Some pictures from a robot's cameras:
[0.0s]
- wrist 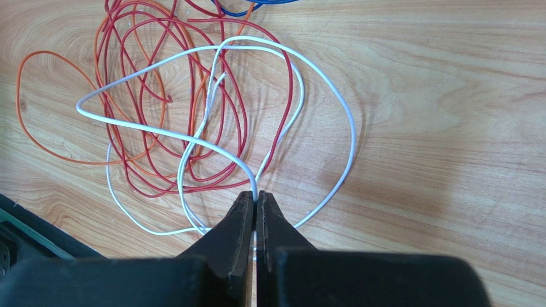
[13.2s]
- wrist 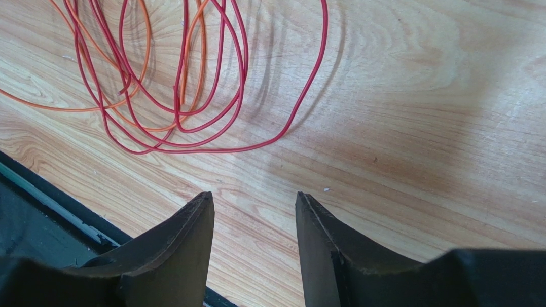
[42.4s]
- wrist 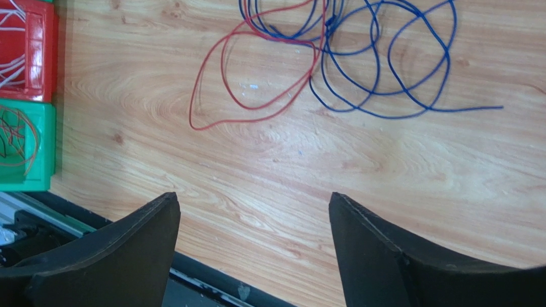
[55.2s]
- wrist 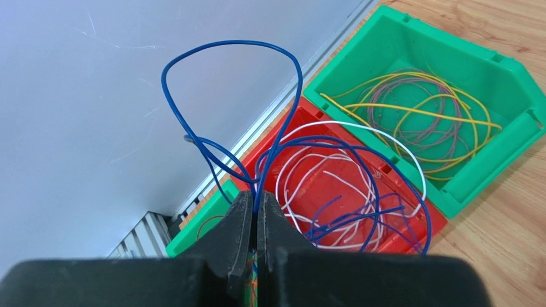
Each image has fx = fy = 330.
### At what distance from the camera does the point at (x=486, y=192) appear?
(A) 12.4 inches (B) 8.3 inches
(A)

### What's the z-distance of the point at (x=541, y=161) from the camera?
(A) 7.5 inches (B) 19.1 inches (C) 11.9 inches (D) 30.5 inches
(C)

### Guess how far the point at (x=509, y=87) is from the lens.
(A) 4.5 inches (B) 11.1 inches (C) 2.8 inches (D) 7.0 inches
(B)

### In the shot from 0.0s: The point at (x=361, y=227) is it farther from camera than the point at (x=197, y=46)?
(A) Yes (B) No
(B)

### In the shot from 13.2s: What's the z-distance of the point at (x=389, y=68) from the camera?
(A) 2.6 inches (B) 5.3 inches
(B)

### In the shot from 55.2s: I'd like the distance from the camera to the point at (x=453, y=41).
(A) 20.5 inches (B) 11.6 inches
(B)

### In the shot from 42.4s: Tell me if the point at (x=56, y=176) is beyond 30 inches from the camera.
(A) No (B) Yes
(A)

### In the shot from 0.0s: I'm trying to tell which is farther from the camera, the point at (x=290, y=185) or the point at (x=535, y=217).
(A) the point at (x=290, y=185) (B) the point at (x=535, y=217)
(A)

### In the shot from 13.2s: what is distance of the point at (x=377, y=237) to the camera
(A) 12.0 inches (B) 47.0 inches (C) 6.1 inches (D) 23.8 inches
(C)

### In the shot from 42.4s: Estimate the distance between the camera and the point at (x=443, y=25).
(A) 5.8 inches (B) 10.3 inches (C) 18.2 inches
(B)

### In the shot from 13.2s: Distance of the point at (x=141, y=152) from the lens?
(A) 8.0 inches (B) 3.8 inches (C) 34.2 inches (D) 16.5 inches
(A)

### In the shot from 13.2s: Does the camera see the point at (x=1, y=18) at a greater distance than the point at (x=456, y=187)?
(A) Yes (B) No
(A)

